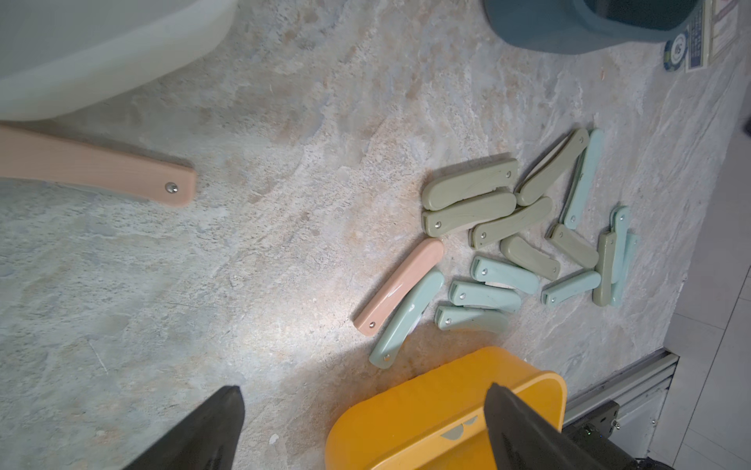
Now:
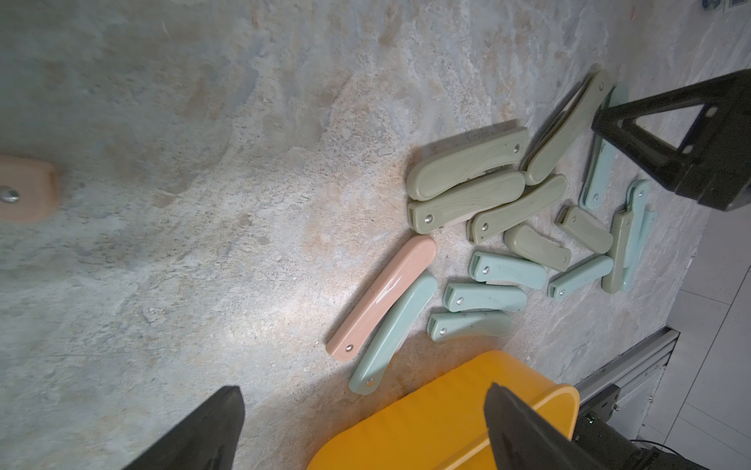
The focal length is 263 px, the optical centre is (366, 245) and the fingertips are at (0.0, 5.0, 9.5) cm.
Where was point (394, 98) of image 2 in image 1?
[414, 134]
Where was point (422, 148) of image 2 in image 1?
[434, 171]
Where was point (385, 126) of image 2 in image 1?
[407, 154]
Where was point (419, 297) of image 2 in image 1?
[428, 289]
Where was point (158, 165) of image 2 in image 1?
[254, 174]
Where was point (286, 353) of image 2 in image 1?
[322, 324]
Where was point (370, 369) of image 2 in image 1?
[387, 346]
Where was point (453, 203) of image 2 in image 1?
[457, 214]
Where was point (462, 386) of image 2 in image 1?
[462, 373]
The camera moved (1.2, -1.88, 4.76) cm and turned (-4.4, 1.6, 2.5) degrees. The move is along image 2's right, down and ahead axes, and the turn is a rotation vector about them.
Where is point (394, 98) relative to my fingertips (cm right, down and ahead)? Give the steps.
In image 1: (414, 134)
Lens distortion: small, but non-square pixels can throw off triangulation
Depth by eye ≈ 14.5 cm
Right of the camera ≈ 1.6 cm
Down from the camera ≈ -7.6 cm
From the fingertips = (right, down, depth) − fingertips = (1.6, -7.6, 14.5) − (0.0, 5.0, 9.5) = (1.6, -12.6, 5.0) cm
Between the fingers? no
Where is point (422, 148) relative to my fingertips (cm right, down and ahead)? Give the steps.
In image 1: (434, 171)
Lens distortion: small
Without the rotation = (434, 171) rotated by (4.4, -1.6, -2.5) degrees = (424, 146)
Disparity in x = 424 − 422 = 2 px, too small to triangulate
Depth by eye ≈ 16.2 cm
Right of the camera ≈ 3.5 cm
Down from the camera ≈ -5.6 cm
From the fingertips = (right, down, depth) − fingertips = (3.5, -5.6, 16.2) − (0.0, 5.0, 9.5) = (3.5, -10.6, 6.7) cm
Between the fingers? no
